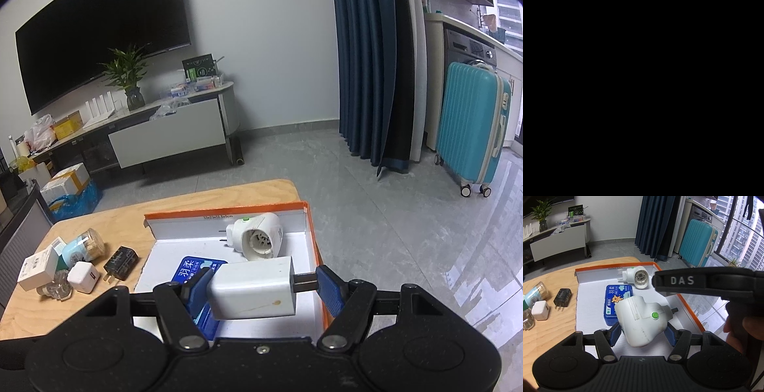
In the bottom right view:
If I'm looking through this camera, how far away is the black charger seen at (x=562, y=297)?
Around 21.6 centimeters.
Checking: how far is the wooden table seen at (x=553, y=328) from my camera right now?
Looks like 18.1 centimeters.
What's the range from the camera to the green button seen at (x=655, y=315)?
It's roughly 12.7 centimeters from the lens.
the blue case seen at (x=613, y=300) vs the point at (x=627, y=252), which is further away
The point at (x=627, y=252) is further.
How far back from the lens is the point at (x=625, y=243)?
Close to 155.6 centimeters.
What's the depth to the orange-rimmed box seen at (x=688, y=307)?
22.0 centimeters from the camera.
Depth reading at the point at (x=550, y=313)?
20.4 centimeters from the camera.
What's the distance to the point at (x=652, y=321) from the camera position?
The point at (x=652, y=321) sits about 12.4 centimeters away.
